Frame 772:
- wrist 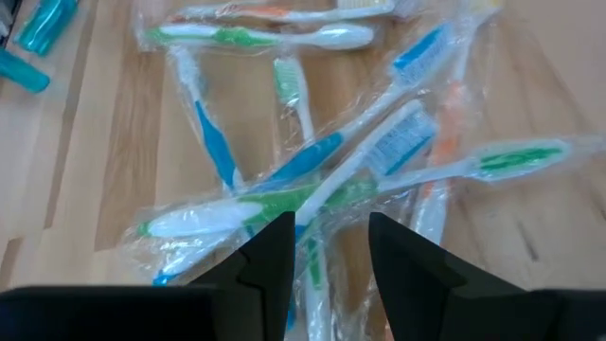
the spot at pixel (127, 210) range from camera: 19.3 centimetres
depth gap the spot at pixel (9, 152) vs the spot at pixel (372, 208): 12.7 centimetres
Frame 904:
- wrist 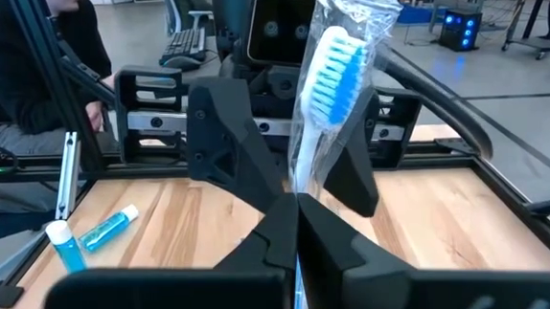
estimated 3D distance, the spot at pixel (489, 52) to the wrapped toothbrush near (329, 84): 503.4 centimetres
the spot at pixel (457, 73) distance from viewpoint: 345.5 centimetres
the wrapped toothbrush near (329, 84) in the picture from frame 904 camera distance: 10.8 centimetres
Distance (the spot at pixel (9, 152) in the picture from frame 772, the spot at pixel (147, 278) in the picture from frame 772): 20.9 centimetres
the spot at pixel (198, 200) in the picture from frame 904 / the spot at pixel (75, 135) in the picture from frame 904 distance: 25.1 centimetres
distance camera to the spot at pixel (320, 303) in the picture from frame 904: 7.4 centimetres
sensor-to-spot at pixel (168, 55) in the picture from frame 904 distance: 99.9 centimetres
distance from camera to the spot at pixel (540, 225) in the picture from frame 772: 11.5 centimetres
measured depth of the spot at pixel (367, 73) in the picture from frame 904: 10.8 centimetres
